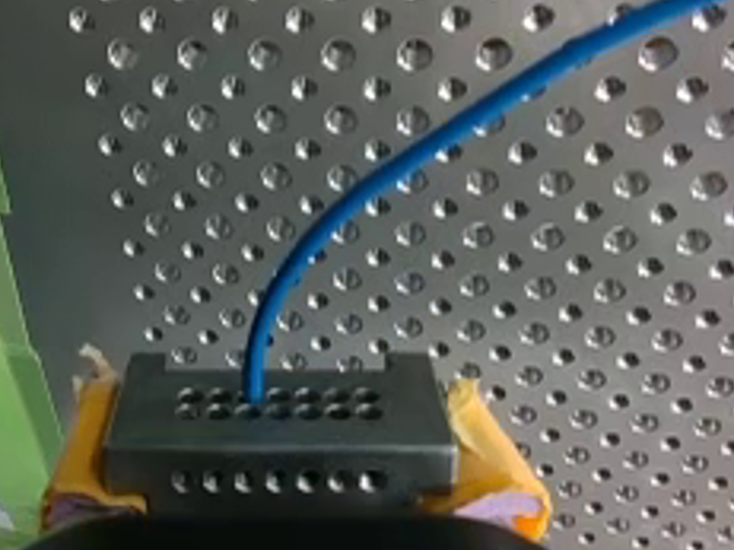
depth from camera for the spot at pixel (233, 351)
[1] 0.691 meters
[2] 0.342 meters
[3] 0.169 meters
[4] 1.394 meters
2
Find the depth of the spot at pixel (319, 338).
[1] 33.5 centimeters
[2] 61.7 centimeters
1
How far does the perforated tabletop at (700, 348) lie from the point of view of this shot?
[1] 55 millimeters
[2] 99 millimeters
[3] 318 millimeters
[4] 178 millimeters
3
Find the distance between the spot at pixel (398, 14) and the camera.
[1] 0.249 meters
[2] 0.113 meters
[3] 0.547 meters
1
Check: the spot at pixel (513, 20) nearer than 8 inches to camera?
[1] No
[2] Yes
1
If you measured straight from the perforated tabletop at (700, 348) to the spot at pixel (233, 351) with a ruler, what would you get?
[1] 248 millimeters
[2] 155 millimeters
2
